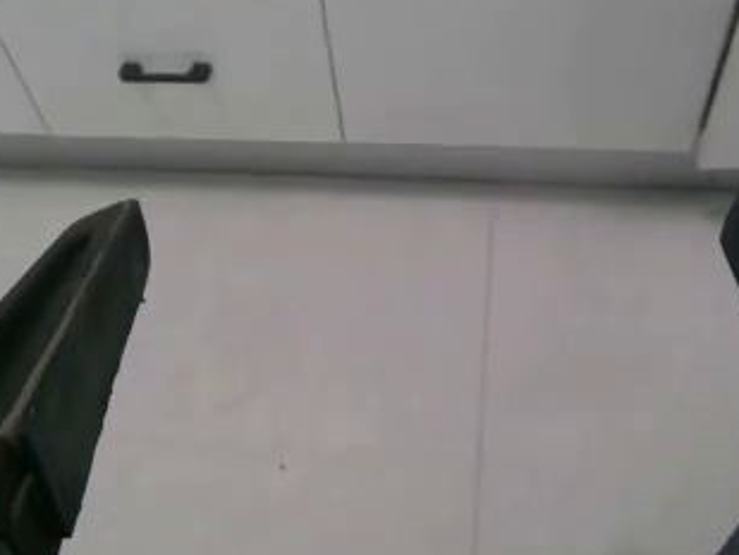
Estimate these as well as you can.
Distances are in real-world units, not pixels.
distance from the spot at pixel 357,257 to the spot at pixel 235,84 is roughly 24.9 cm
The spot at pixel 371,319 has a depth from the camera of 91.8 cm.
Checking the spot at pixel 173,453 against the spot at pixel 118,161, the one with less depth is the spot at pixel 173,453.
The 3D distance between the spot at pixel 400,130 and the spot at pixel 371,319 comes to 22.1 cm.
From the spot at pixel 173,453 to the spot at pixel 118,161 it is 44.8 cm.
The depth of the spot at pixel 400,130 is 91.8 cm.
